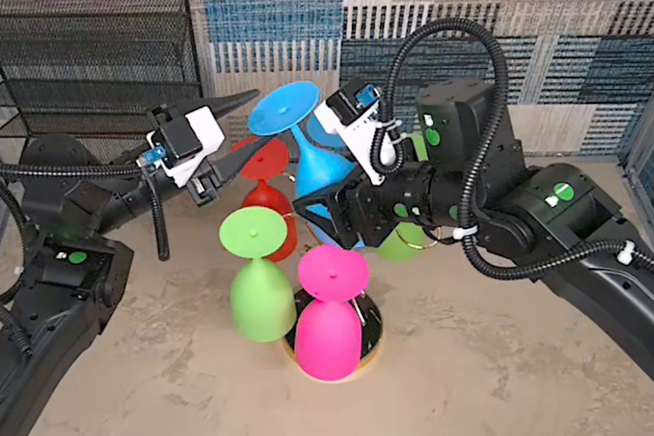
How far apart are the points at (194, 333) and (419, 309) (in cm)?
35.1
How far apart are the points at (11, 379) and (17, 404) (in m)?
0.019
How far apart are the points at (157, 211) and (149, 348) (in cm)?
45.5
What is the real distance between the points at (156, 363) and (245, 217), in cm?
34.4
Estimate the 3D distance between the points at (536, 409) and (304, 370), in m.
0.358
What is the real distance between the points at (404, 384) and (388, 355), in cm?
4.9
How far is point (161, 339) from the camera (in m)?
1.008
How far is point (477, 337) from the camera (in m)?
1.003
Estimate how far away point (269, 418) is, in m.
0.934
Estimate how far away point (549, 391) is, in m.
0.953
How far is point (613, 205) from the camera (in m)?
0.497
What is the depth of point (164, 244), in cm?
58.9
